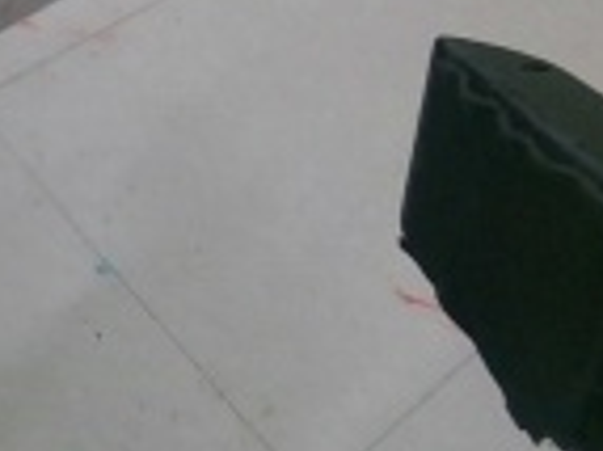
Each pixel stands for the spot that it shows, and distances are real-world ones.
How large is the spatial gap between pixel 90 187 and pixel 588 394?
9.8cm

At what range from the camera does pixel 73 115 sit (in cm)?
17.0

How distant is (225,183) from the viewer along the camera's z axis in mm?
172

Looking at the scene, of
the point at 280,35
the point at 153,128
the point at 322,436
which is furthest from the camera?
the point at 280,35

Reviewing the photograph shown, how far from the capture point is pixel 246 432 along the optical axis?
149mm

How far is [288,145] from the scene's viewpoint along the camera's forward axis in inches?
7.10

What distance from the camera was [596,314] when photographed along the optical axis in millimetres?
89

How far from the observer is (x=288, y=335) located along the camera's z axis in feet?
0.53

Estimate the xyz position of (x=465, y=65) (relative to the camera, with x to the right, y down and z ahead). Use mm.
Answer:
(17, -17, 105)

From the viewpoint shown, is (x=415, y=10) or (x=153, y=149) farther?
(x=415, y=10)

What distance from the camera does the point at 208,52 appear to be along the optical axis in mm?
187

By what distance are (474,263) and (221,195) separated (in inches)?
2.87

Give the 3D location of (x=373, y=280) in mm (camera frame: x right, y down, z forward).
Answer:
(12, 10, 170)

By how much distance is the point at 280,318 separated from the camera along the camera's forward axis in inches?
6.34

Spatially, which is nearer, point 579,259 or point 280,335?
point 579,259

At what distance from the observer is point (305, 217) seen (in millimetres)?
173

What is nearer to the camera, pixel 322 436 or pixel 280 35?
pixel 322 436

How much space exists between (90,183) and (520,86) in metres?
0.09

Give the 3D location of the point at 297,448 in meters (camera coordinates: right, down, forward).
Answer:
(-0.001, 0.035, 0.150)

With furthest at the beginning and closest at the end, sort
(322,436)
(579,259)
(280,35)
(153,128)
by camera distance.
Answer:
(280,35) > (153,128) > (322,436) > (579,259)

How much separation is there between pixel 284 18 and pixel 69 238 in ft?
0.23

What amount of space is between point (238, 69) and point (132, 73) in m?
0.02

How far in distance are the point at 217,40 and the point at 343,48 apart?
0.03 m
